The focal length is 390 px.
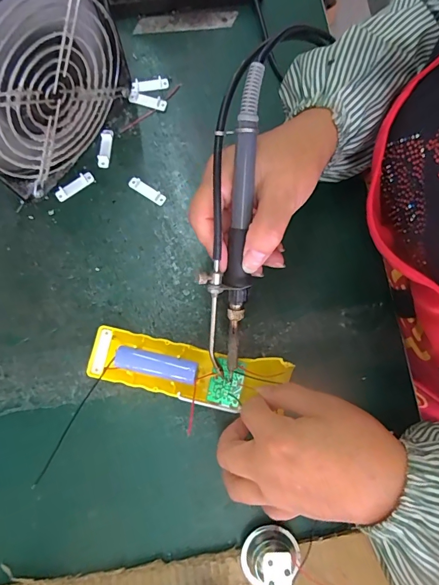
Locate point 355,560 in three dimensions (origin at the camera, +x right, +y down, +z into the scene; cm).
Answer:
(10.7, 21.1, 30.3)

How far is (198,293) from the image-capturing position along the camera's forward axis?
1.115 feet

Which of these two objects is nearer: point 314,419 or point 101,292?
point 314,419

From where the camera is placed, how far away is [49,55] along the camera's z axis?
0.26m

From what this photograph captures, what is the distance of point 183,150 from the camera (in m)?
0.37

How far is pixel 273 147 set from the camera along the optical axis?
0.26 m

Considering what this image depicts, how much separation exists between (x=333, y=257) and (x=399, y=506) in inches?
8.01

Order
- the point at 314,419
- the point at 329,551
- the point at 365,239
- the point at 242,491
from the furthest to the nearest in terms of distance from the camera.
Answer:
the point at 365,239
the point at 329,551
the point at 242,491
the point at 314,419

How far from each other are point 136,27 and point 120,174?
0.16 m

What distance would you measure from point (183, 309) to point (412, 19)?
28.3 centimetres

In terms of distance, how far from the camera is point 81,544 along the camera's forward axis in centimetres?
30.4

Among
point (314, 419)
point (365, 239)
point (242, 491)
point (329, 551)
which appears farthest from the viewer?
point (365, 239)

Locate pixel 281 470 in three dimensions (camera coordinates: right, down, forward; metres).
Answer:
(0.038, 0.110, 0.239)

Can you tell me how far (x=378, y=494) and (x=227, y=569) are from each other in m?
0.15

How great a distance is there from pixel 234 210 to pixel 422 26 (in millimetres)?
202

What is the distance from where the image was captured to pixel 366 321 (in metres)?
0.34

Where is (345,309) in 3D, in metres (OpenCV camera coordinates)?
(0.112, 0.015, 0.342)

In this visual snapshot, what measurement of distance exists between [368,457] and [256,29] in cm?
40.7

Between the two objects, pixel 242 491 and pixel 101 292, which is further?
pixel 101 292

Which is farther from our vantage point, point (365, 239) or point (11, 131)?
point (365, 239)

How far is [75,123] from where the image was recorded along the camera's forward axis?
32.3 centimetres

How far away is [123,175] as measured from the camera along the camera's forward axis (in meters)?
0.36

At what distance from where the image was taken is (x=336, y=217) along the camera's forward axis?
34.8 cm
